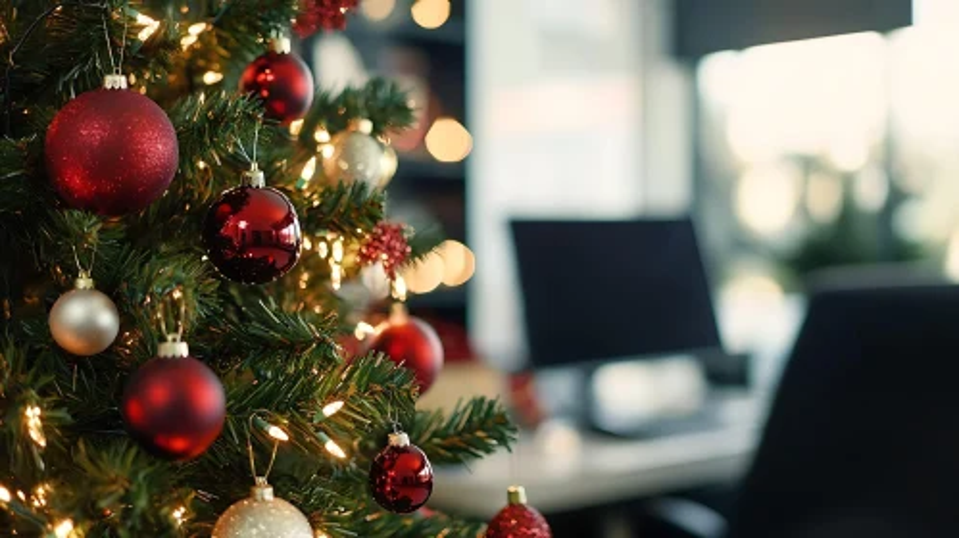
depth of the silver glitter ornament located at (83,319): 1027 mm
the ornament hanger loop located at (250,446) camera range: 1080 mm
the glittery red bauble located at (112,152) depth: 1002 mm
